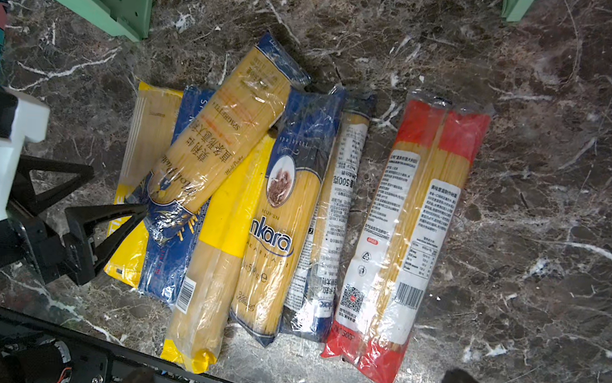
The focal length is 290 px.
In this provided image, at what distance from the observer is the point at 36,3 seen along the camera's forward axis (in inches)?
21.01

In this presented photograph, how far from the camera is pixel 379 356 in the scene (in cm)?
29.2

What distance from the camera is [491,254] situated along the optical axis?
308mm

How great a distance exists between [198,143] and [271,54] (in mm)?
132

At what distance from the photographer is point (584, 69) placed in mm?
315

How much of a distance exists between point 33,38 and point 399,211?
2.257ft

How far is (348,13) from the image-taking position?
386 millimetres

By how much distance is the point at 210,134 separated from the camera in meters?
0.347

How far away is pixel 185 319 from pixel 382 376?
0.775ft

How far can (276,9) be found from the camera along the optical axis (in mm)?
412

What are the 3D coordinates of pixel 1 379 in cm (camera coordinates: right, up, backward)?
(-37.0, -21.2, -31.3)

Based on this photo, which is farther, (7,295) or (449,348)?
(7,295)

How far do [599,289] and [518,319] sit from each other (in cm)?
7.6

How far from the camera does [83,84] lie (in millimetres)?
482

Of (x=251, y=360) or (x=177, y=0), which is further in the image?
(x=177, y=0)

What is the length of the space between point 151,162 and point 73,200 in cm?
18.4

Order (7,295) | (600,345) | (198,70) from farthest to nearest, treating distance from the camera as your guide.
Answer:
(7,295), (198,70), (600,345)

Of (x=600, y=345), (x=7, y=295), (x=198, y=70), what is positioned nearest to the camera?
(x=600, y=345)

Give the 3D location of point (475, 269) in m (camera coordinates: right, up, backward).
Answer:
(0.182, -0.080, -0.309)

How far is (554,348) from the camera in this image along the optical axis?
28.2 cm

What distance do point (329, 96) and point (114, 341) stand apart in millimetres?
447

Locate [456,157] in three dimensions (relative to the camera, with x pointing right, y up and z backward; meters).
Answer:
(0.151, 0.030, -0.300)

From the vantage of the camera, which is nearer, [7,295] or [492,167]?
[492,167]
